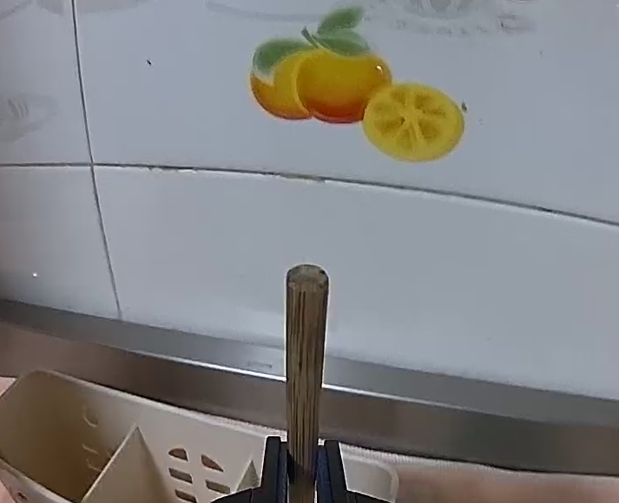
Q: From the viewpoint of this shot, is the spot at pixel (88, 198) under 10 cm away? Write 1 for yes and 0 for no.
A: 0
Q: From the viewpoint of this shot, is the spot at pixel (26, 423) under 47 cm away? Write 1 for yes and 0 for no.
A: 1
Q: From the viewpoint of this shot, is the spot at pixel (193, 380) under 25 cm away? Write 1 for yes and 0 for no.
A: 0
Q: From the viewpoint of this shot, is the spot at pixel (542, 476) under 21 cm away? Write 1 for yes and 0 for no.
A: 0
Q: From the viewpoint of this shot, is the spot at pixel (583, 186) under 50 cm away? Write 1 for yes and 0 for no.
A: 1
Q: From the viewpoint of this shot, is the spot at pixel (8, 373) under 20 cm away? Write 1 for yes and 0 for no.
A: 0
